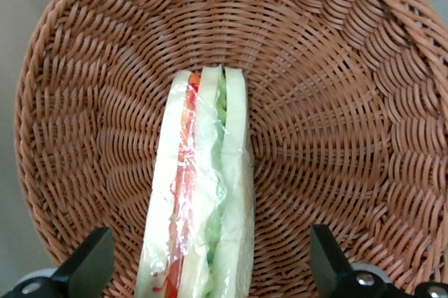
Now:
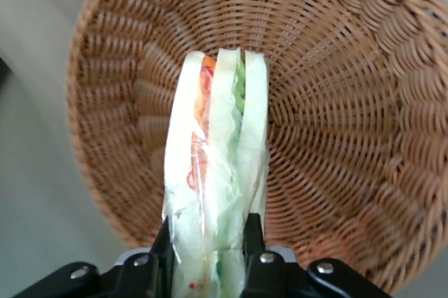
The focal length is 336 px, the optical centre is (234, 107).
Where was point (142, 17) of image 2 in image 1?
[121, 18]
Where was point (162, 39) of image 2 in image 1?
[140, 45]
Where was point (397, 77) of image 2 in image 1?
[391, 122]
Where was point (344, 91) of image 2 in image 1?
[335, 129]
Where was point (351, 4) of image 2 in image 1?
[353, 39]
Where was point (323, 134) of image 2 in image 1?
[306, 173]
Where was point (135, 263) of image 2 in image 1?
on the gripper
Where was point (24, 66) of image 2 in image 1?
out of view
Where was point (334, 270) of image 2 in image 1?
on the gripper
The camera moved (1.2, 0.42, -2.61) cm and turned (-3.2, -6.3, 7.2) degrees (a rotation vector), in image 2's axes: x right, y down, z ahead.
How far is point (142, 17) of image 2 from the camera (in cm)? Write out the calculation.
Same point in image 1: (121, 18)
Lens distortion: small
With the camera's turn undone = (121, 18) rotated by (3.2, 6.3, -7.2) degrees = (148, 13)
Parallax in x = 148 - 142 = 6 px, too small to triangulate
Depth ~ 27.3 cm
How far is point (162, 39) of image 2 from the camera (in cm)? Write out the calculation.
Same point in image 1: (140, 45)
Lens distortion: small
With the camera's turn undone = (140, 45) rotated by (3.2, 6.3, -7.2) degrees = (170, 37)
Parallax in x = 170 - 162 = 8 px, too small to triangulate
Depth ~ 28.5 cm
